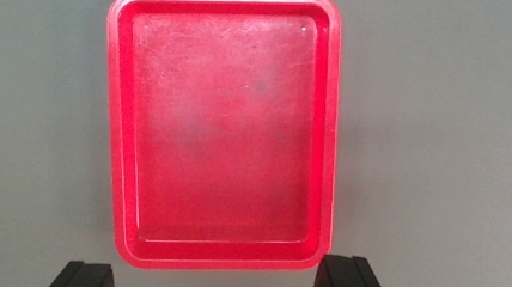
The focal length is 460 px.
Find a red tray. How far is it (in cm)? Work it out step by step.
Location: (224, 78)
Opposite edges: (111, 129), (335, 129)
Size in pixels = 335 - 111 = 224 px
Real size ~ 26.3 cm
Distance = focal length * real size / size in pixels = 460 * 26.3 / 224 = 54.0 cm
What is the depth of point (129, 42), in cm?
54.4
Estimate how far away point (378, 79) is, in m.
0.563
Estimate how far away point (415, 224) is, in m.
0.595
